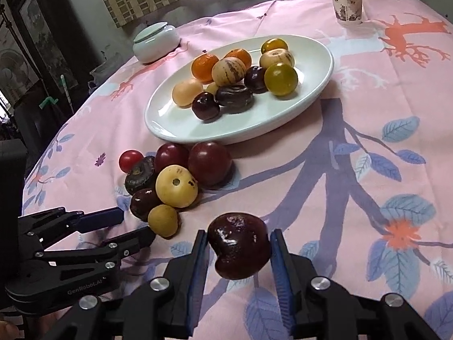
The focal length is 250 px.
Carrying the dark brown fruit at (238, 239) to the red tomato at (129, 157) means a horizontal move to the left in the frame.
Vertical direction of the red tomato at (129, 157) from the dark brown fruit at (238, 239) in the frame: up
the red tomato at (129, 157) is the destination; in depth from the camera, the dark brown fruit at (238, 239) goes farther
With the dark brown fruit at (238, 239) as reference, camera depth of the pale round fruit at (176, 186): farther.
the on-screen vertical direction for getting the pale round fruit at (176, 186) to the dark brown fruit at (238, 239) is down
